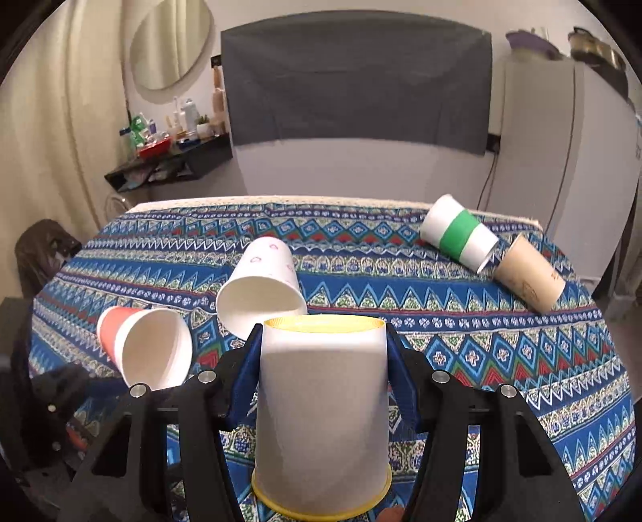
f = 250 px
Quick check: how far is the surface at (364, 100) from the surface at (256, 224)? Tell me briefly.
The direct distance between the surface at (364, 100) and the surface at (256, 224) works out to 0.785m.
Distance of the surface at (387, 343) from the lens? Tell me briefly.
The z-distance from the camera to the surface at (387, 343) is 0.099m.
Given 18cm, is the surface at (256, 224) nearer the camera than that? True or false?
false
